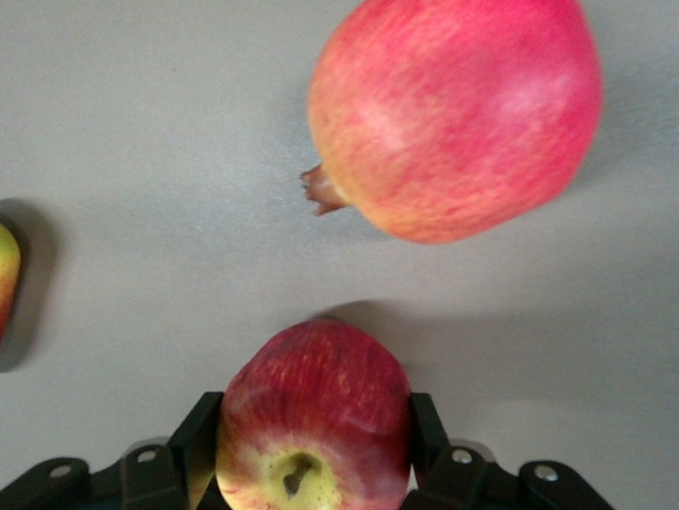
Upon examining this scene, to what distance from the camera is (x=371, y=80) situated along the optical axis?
0.096 metres

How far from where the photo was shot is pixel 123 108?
0.629ft

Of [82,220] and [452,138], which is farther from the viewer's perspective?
[82,220]

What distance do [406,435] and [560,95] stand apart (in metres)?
0.104

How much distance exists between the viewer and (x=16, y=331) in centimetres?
24.2

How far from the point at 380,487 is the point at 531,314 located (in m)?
0.085

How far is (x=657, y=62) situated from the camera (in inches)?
5.34

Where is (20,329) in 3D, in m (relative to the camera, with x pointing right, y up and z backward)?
(-0.180, -0.042, -0.241)

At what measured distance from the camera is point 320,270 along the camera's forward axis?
183 mm

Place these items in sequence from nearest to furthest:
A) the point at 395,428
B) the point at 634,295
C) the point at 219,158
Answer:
the point at 395,428 < the point at 634,295 < the point at 219,158

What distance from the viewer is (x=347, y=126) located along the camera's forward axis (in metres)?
0.102

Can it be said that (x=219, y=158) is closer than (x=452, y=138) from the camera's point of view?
No

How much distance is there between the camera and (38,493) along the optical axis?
9.6 centimetres

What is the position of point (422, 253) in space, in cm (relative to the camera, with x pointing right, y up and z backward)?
(3.3, 0.0, -16.9)

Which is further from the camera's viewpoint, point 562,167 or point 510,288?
point 510,288

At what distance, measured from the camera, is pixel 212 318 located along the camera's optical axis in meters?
0.203

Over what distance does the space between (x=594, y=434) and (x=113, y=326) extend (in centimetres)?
22.7

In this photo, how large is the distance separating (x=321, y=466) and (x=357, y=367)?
0.104 ft

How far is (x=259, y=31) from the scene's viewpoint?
0.552 ft

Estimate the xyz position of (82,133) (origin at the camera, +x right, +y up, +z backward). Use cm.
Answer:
(-12.0, 5.7, -20.1)

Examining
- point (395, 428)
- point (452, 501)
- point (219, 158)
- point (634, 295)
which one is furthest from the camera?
point (219, 158)

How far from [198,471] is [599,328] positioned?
0.147m

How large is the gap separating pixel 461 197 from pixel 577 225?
0.248 ft
